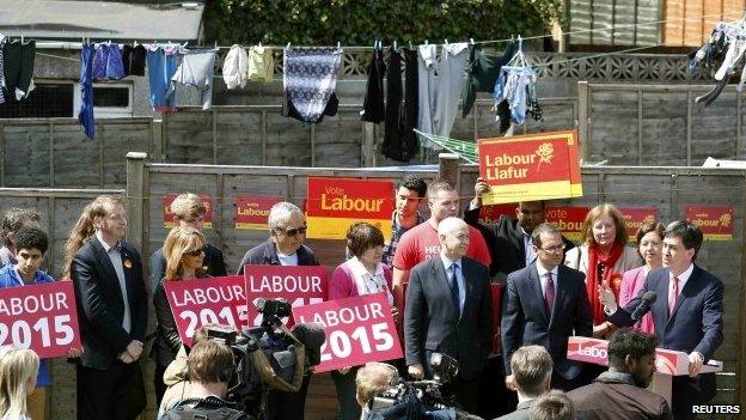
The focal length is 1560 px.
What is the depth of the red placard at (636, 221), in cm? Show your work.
Opposite edges: (620, 214), (658, 214)
True span across the view ≈ 30.9 cm
Span in pixels = 658 - 620 = 38 px
Distance = focal length * true span / span in pixels = 1560 * 30.9 / 38 = 1268.5 cm
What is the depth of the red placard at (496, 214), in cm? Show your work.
Opposite edges: (479, 215), (515, 212)
True span across the view ≈ 29.7 cm
Span in pixels = sqrt((515 - 479)^2 + (215 - 212)^2) = 36 px
Distance = focal length * true span / span in pixels = 1560 * 29.7 / 36 = 1287.0 cm
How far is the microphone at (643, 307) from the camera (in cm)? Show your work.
Opposite edges: (653, 291), (635, 320)
True span across the view ≈ 24.0 cm
Span in pixels = sqrt((653 - 635)^2 + (320 - 291)^2) = 34 px
Distance = focal length * true span / span in pixels = 1560 * 24.0 / 34 = 1101.2 cm
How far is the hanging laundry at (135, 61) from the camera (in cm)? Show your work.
Opposite edges: (137, 44), (137, 76)
True span across the view ≈ 37.0 cm
Span in pixels = 76 - 44 = 32 px
Distance = focal length * true span / span in pixels = 1560 * 37.0 / 32 = 1803.8 cm
